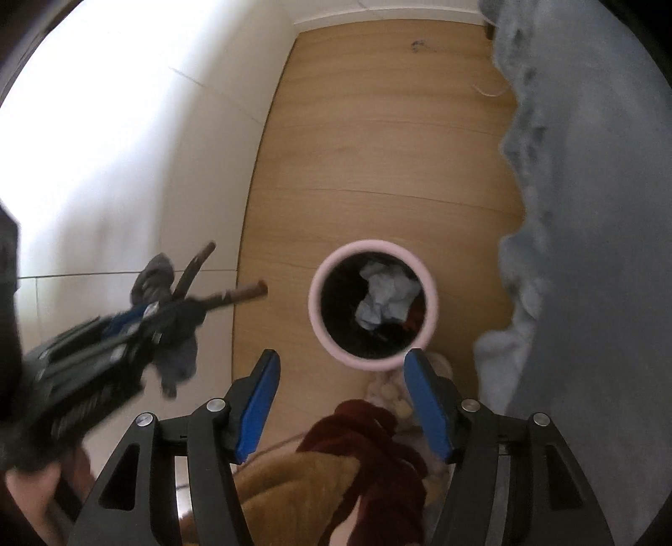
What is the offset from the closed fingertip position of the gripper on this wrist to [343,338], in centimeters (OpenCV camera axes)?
(0.6, 3.7, 23.7)

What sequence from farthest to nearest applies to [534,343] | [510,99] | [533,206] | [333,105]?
[333,105]
[510,99]
[533,206]
[534,343]

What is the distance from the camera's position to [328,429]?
37.3cm

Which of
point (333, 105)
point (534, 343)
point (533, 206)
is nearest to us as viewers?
point (534, 343)

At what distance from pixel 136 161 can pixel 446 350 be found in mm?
681

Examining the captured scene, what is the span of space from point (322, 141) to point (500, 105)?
1.421 feet

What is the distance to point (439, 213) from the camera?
0.459m

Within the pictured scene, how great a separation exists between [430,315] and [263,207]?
49.1 centimetres

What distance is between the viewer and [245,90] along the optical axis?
0.477 m

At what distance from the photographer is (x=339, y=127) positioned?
0.521 metres

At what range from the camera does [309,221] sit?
1.835 feet

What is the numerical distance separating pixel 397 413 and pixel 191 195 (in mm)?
594

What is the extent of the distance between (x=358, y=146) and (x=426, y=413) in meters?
0.555

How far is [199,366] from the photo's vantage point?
22.02 inches

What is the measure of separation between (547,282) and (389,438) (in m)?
0.345

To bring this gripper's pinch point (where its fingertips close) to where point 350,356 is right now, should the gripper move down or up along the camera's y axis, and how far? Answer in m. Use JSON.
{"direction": "down", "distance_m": 0.054}

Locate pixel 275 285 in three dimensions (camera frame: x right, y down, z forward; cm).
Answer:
(-14.8, -0.3, 59.9)

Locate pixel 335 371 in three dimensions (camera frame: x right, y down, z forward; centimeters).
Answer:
(-0.6, 18.7, 55.4)

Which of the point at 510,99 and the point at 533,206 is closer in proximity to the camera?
the point at 533,206

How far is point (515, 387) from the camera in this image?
207 millimetres

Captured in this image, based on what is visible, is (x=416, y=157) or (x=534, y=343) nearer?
(x=534, y=343)

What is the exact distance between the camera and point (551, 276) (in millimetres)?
176

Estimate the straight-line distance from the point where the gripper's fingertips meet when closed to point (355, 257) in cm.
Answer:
22.6

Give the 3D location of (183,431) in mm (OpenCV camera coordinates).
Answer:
(-49, 46, 62)

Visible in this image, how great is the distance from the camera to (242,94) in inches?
18.58

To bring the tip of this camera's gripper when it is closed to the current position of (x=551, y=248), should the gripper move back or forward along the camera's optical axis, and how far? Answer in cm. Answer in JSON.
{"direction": "forward", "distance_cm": 5.1}

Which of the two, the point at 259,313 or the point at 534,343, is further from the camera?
the point at 259,313
